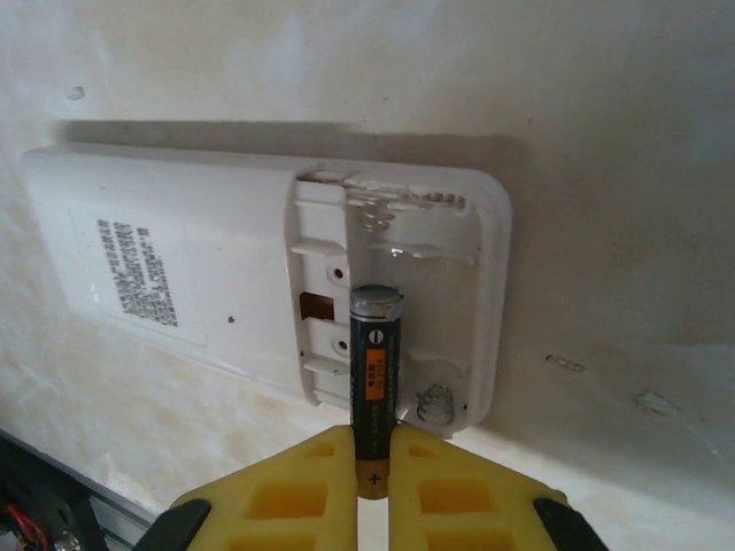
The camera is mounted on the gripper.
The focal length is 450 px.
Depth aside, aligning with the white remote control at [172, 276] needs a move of 2 inches to the left and 1 inch up.
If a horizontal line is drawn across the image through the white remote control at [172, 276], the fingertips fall below it.
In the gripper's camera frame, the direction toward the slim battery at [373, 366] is up.
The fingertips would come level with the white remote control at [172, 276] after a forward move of 1 inch.
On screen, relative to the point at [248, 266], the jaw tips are lower.
